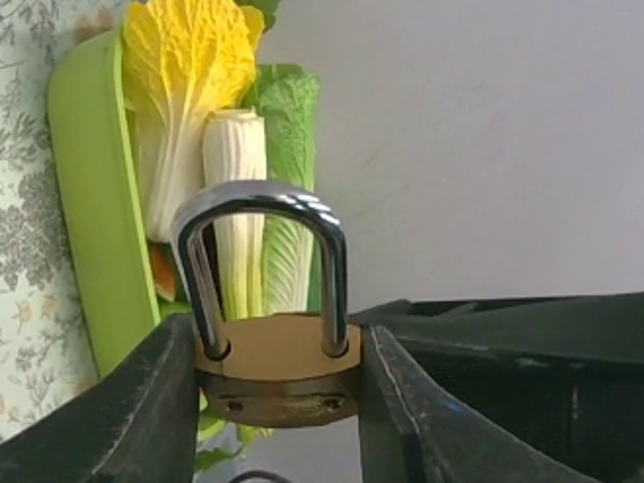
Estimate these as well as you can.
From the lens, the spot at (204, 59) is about 55.8 cm away.
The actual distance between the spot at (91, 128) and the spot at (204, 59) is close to 9.7 cm.
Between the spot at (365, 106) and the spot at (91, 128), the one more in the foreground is the spot at (91, 128).
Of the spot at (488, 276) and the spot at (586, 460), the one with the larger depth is the spot at (488, 276).
